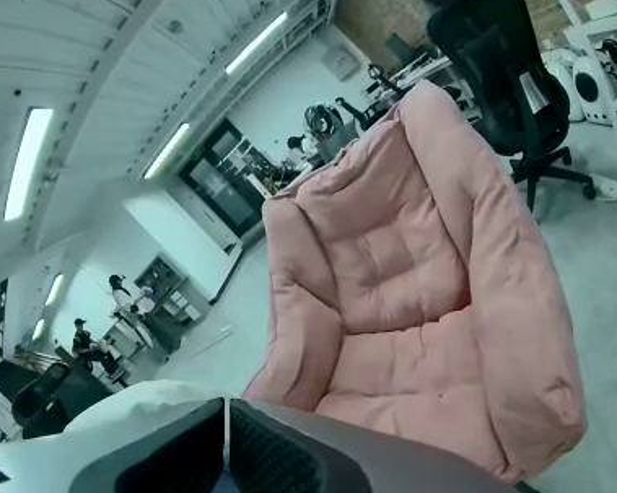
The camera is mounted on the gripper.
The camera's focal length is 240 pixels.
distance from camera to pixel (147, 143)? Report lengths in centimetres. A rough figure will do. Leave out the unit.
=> 364
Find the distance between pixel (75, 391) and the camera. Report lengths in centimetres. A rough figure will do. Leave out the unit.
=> 108
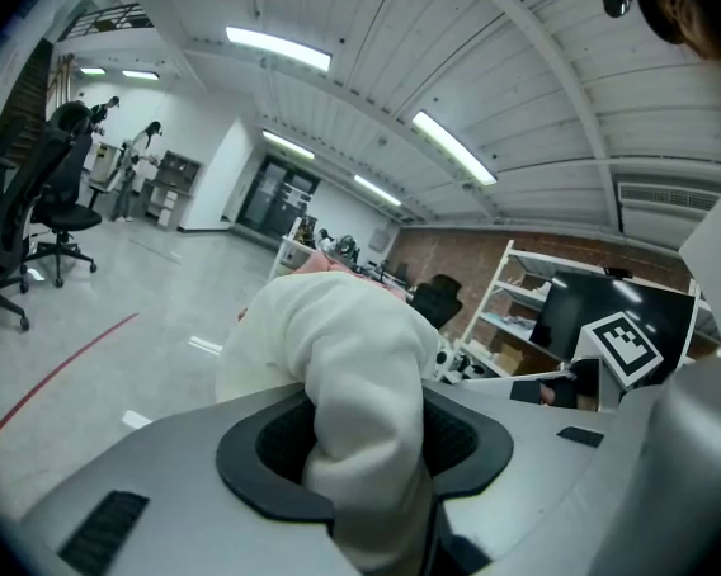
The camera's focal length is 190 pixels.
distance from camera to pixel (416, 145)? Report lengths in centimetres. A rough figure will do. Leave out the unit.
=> 227
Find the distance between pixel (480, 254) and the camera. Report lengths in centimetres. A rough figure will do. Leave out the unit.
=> 313
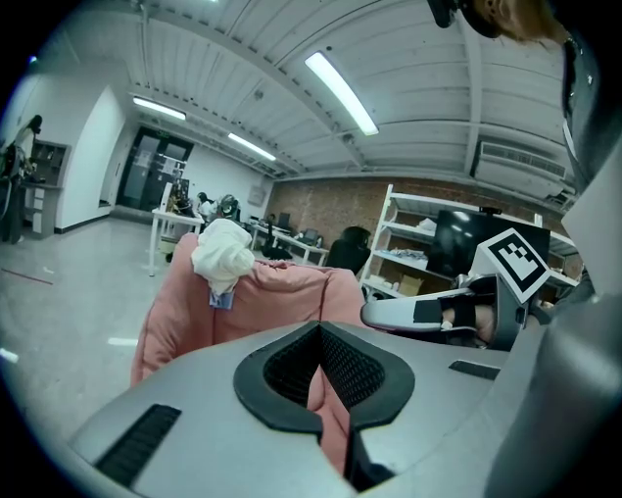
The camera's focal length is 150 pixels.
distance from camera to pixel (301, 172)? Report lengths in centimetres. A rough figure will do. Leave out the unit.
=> 420
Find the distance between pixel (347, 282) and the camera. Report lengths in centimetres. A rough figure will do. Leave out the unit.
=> 56
